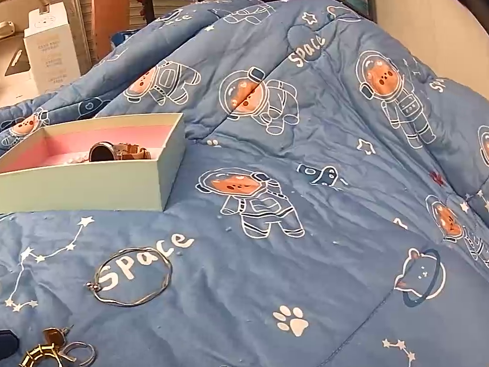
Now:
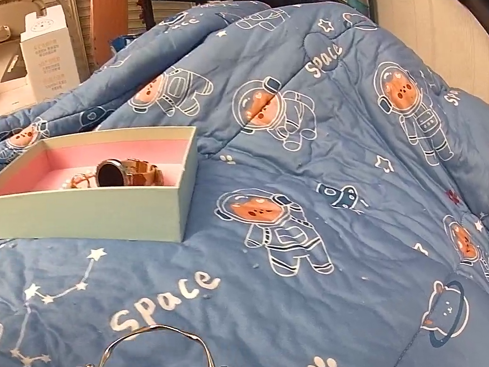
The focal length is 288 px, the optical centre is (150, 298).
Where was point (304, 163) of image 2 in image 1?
[286, 146]
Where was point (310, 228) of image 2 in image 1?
[284, 199]
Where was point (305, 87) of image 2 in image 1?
[288, 75]
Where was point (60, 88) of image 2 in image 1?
[62, 81]
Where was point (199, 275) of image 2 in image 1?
[175, 237]
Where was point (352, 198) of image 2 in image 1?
[332, 177]
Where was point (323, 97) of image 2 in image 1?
[305, 85]
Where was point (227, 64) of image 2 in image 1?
[214, 56]
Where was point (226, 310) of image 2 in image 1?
[197, 265]
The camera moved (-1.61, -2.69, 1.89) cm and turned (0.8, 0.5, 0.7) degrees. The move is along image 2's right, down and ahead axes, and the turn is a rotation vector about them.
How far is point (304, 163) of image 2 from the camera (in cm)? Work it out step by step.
Match in image 1: (286, 146)
Lens distortion: too large to triangulate
Depth by eye: about 26.6 cm
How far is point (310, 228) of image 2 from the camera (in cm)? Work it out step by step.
Match in image 1: (284, 199)
Lens distortion: too large to triangulate
Depth by eye: about 20.6 cm
